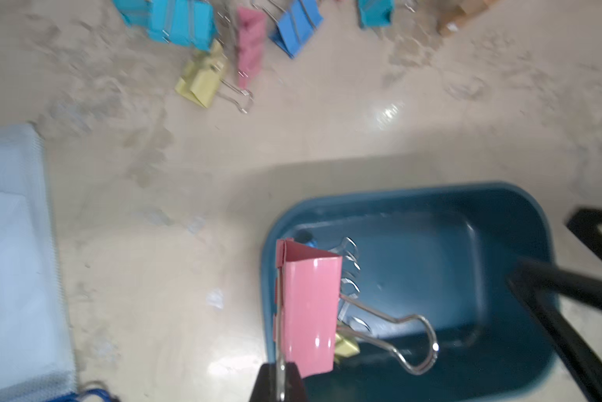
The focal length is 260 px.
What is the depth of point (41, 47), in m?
0.24
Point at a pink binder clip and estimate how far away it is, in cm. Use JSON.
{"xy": [252, 20], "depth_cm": 21.1}
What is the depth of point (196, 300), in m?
0.25
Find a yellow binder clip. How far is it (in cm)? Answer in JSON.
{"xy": [203, 73], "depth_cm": 24.6}
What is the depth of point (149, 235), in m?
0.24
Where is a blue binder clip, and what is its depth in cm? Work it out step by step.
Position in the image: (182, 20)
Opposite edges: (151, 16), (215, 28)
Span in the image = √((215 - 151)² + (28 - 16)²) = 65 px
Actual span ≈ 5.0 cm
Distance = focal length × actual span / span in the image = 260 × 5.0 / 65 = 20.0 cm
